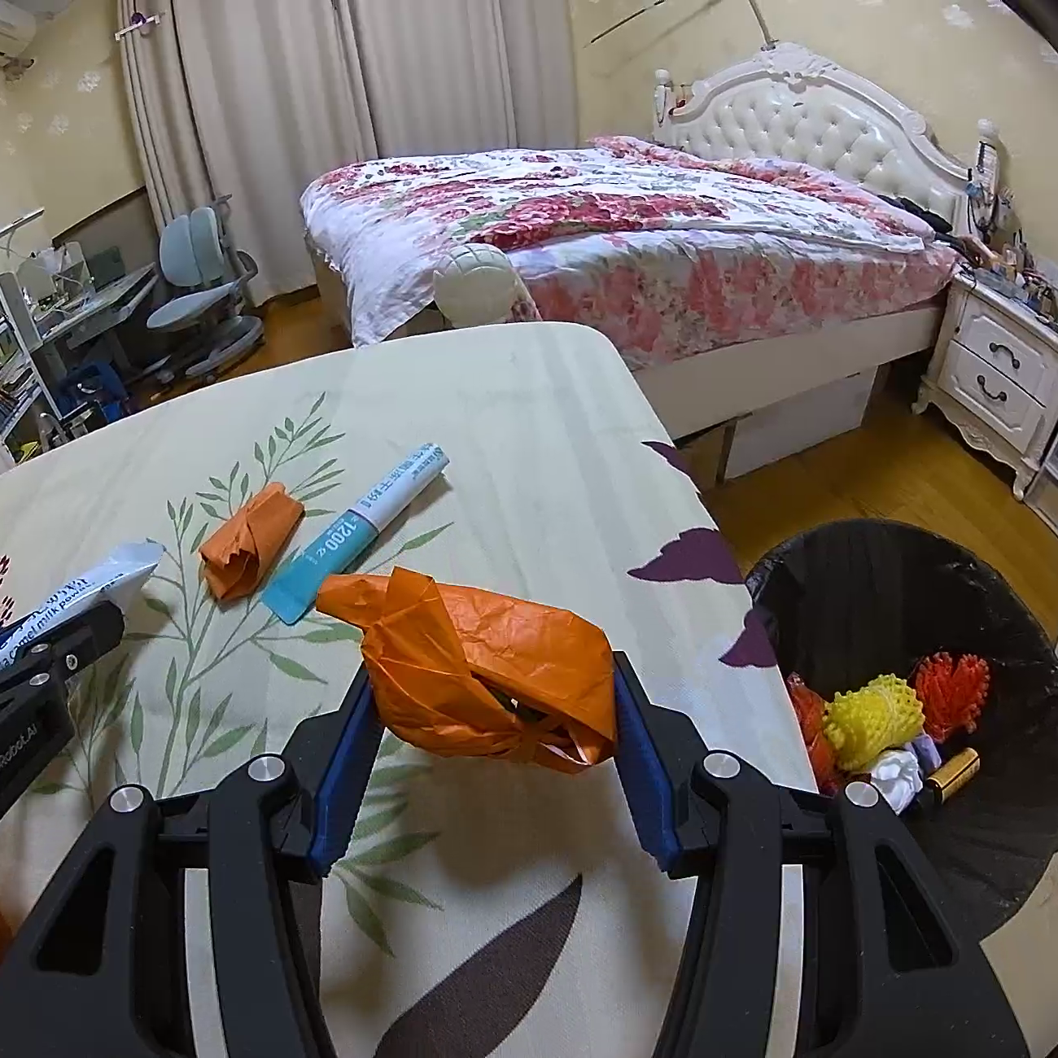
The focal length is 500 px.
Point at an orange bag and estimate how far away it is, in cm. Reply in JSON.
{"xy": [474, 674], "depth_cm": 9.7}
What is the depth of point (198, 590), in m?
0.188
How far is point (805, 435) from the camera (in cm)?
111.7
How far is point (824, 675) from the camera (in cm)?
26.7
